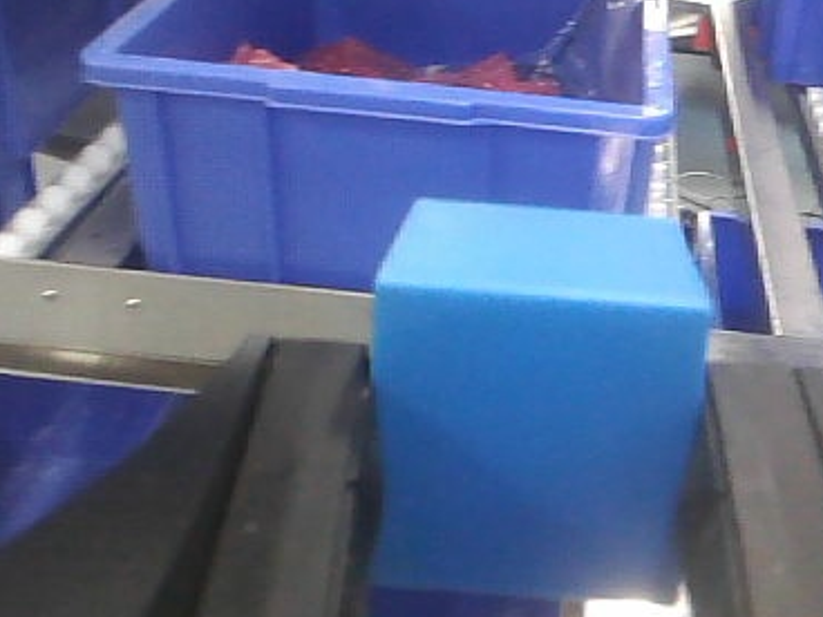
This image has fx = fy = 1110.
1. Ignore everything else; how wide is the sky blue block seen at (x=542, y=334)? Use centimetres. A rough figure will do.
3 centimetres
